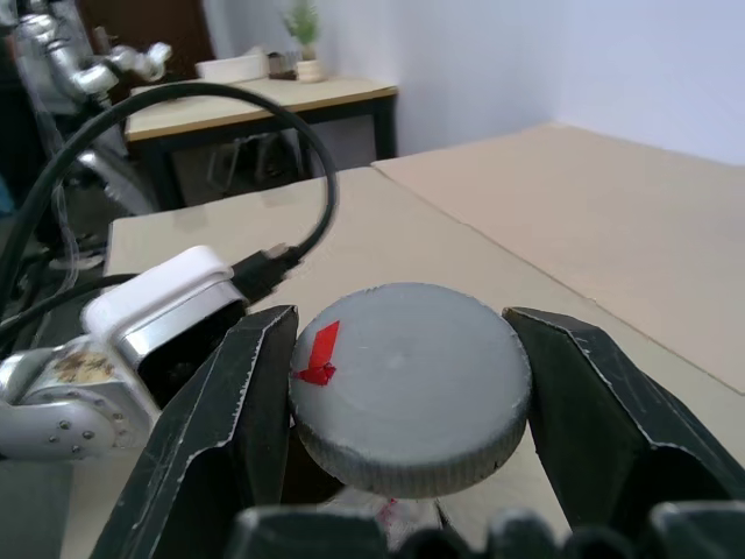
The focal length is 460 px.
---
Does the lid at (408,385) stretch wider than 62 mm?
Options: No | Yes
No
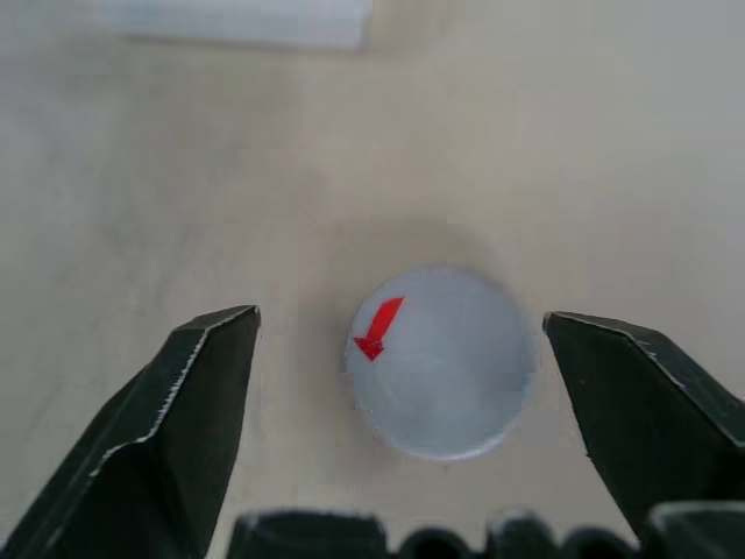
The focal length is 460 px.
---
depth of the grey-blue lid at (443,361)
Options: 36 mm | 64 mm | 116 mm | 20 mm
116 mm
